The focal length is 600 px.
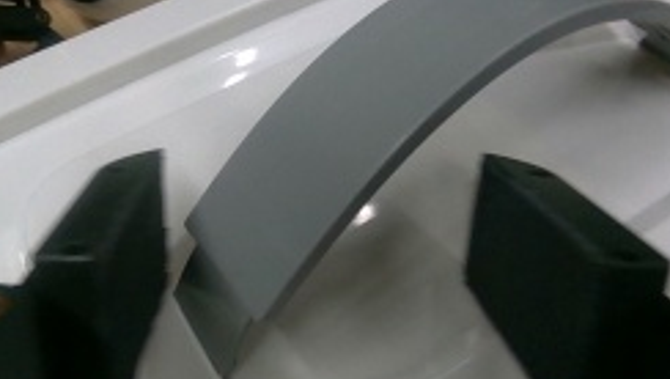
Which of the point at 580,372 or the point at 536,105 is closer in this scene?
the point at 580,372

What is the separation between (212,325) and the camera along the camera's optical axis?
121 mm

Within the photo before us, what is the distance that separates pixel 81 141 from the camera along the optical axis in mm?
150

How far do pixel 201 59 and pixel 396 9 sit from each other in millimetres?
69

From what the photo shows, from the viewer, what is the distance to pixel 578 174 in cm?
15.3

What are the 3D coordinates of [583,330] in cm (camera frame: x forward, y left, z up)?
(7.3, -2.8, -1.6)

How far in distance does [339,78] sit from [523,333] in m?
0.055

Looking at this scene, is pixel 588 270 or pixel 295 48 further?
pixel 295 48

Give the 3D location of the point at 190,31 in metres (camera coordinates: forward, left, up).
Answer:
(0.164, 0.041, 0.045)

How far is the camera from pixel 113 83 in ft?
0.520

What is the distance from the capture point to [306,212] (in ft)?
0.344

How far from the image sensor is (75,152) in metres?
0.148

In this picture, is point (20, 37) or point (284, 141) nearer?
point (284, 141)

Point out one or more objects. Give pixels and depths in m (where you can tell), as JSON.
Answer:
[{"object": "white lid", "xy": [448, 119]}, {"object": "grey arched handle", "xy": [391, 102], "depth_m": 0.106}]

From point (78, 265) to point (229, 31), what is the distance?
119 mm

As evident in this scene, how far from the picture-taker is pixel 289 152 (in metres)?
0.112

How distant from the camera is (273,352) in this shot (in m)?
0.126
